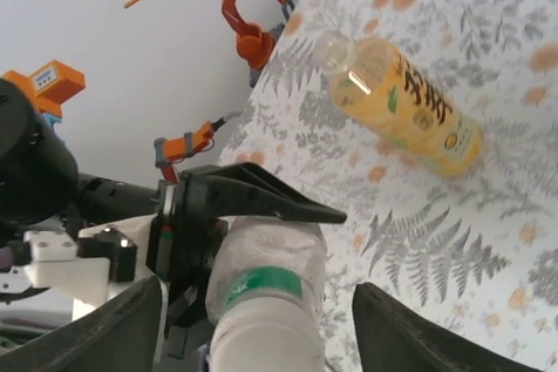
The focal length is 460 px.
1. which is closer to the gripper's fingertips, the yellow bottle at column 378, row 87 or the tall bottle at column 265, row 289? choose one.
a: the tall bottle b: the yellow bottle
a: the tall bottle
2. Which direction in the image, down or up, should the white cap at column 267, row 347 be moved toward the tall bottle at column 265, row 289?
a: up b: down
a: up
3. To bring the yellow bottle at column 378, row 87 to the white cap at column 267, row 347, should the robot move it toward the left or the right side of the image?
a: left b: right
a: left
